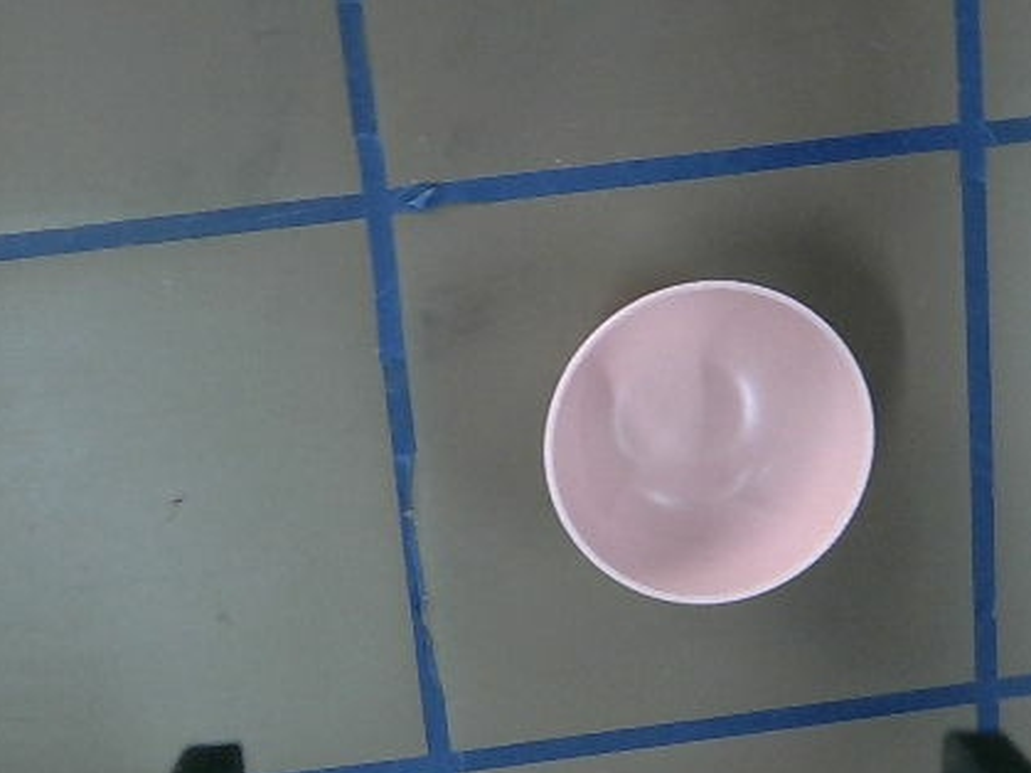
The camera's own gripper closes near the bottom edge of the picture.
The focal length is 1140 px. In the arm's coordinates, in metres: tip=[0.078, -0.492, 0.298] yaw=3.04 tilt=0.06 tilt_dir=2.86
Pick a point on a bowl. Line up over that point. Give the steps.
Bowl: pixel (712, 412)
Spot straight below the gripper: (495, 413)
Error right in the image ≈ 0.087 m
Error up in the image ≈ -0.001 m
Image right, in the arm's axes = (cos(yaw), sin(yaw)) = (cos(3.04), sin(3.04)) = (-0.995, 0.101)
Image up, in the arm's axes = (-sin(yaw), cos(yaw)) = (-0.101, -0.995)
Move = error right · image right + error up · image up = 0.087 · (-0.995, 0.101) + (-0.001) · (-0.101, -0.995) = (-0.086, 0.010) m
Target = tip + move = (0.078, -0.492) + (-0.086, 0.010) = (-0.008, -0.482) m
Distance to move = √((-0.086)² + 0.010²) = 0.087 m
Lined up before moving (within 0.02 m)? 0.087 ≥ 0.02, so no
